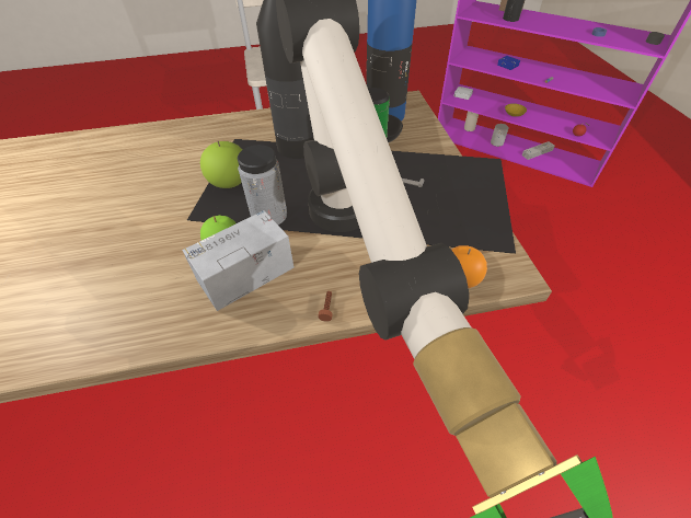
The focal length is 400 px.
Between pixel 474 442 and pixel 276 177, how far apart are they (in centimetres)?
44.0

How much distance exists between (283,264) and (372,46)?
1.537ft

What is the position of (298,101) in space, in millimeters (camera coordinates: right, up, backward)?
(-83, 277, -708)

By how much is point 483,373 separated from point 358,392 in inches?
45.16

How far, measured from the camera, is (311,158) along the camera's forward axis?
0.58 m

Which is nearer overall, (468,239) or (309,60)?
(309,60)

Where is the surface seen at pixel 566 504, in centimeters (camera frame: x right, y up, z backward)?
(65.4, -72.6, -119.3)

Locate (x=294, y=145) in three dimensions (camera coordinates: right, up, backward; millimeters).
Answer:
(-99, 219, -773)

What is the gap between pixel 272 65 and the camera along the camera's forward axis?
2.178ft

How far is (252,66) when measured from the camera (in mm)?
2087

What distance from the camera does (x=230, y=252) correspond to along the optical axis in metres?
0.55

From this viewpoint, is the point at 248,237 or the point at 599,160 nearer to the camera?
the point at 248,237

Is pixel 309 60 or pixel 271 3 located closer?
pixel 309 60

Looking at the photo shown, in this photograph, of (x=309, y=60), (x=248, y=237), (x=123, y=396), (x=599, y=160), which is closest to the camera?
(x=309, y=60)

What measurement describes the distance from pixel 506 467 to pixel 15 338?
24.39 inches

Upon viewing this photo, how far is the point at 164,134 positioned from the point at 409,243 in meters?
0.69

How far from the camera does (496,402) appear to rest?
12.88 inches

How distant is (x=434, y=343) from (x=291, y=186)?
467mm

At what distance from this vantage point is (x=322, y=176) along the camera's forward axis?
57.8 centimetres

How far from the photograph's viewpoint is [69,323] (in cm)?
55.9

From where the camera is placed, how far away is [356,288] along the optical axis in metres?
0.59

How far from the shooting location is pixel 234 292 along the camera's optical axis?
1.861ft

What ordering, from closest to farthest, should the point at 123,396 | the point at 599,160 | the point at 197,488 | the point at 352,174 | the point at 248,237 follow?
the point at 352,174 → the point at 248,237 → the point at 197,488 → the point at 123,396 → the point at 599,160
